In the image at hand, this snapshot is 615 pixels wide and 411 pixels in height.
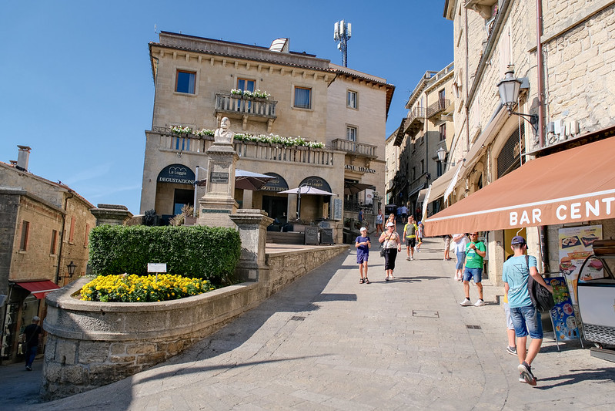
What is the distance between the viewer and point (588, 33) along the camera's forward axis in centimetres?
742

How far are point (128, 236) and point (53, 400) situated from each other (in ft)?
9.74

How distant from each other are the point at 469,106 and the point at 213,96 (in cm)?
1489

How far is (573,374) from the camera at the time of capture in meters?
5.12

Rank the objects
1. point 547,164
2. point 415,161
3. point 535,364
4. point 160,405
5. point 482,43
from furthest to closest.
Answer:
point 415,161 → point 482,43 → point 547,164 → point 535,364 → point 160,405

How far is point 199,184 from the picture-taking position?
17578mm

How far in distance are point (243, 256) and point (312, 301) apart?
1.79 metres

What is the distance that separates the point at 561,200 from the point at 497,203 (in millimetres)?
1132

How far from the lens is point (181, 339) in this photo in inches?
255

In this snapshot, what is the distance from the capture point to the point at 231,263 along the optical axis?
8.38 meters

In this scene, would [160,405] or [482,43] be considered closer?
[160,405]

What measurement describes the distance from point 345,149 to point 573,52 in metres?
22.2

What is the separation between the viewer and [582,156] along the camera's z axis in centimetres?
623

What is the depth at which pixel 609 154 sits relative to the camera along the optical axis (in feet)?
18.2

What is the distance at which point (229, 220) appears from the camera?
1151 centimetres

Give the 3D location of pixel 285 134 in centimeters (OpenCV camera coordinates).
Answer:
(-140, -445, 2675)

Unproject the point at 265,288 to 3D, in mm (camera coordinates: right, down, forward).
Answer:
(-919, 1820, 9414)

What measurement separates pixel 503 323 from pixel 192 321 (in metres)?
5.41

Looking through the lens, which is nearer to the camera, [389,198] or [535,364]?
[535,364]

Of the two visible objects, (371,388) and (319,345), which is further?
(319,345)

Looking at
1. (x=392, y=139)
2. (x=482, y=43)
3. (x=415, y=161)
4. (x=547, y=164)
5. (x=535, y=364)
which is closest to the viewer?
(x=535, y=364)

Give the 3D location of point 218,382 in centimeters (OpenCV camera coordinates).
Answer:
(-108, 216, 521)

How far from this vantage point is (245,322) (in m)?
7.69
